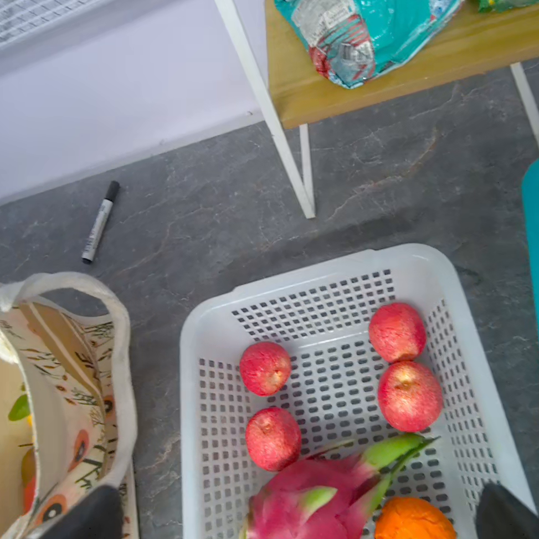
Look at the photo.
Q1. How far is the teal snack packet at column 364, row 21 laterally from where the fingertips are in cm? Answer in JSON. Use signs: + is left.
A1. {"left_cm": -6.1}

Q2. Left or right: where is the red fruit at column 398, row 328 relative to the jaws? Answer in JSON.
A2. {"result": "right"}

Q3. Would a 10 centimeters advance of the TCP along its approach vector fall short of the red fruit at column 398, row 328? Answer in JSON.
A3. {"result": true}

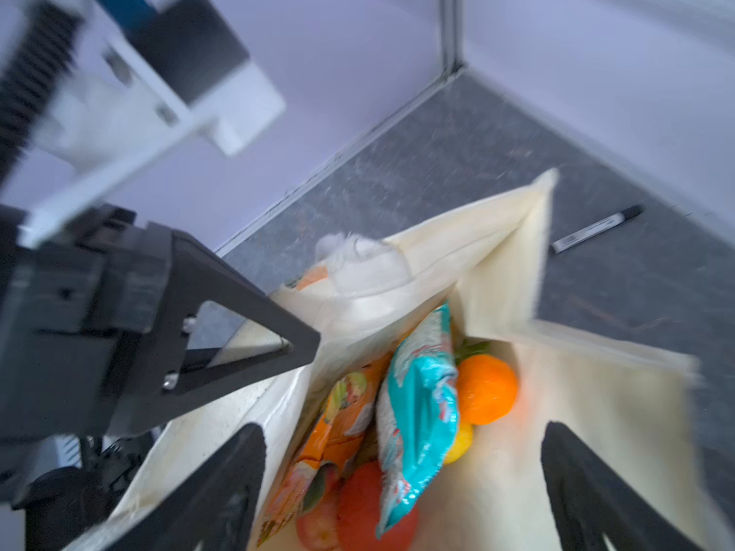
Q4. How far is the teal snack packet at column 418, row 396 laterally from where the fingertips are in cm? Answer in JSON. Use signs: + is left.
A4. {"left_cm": -1.5}

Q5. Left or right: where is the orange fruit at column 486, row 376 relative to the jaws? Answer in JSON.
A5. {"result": "right"}

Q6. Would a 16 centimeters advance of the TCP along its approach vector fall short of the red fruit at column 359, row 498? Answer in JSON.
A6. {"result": false}

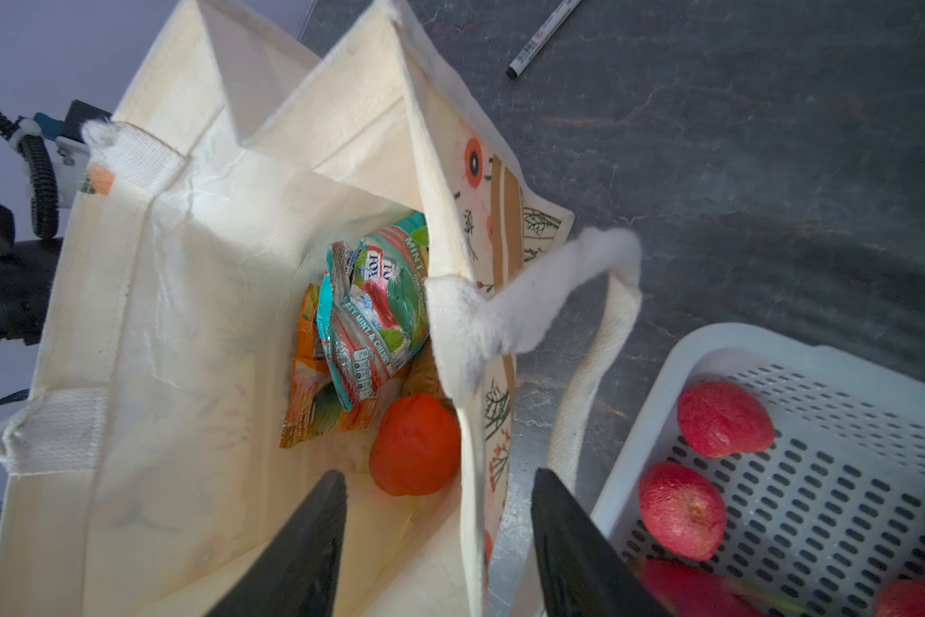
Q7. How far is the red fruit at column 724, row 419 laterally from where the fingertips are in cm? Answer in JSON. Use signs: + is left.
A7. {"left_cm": -20.1}

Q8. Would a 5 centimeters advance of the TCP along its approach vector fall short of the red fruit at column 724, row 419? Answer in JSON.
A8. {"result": true}

